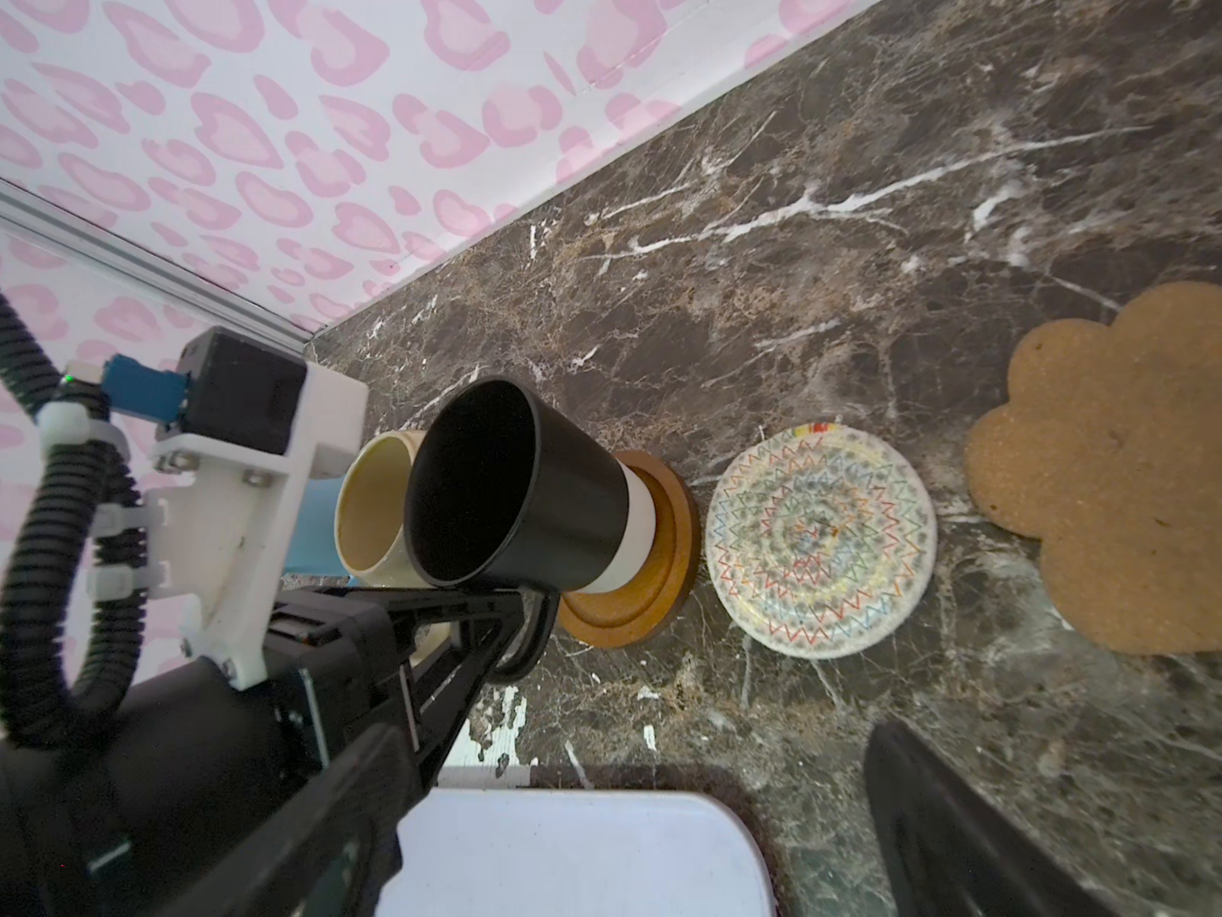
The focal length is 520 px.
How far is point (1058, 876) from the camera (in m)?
0.060
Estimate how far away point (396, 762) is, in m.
0.093
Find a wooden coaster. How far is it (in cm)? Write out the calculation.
Pixel: (1171, 450)
Edge pixels: (1166, 284), (1166, 652)
Apparent span = 652 - 284 = 368 px
Physical span ≈ 12.5 cm
Distance = focal length * physical span / apparent span = 520 * 12.5 / 368 = 17.7 cm
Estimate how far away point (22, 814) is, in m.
0.105
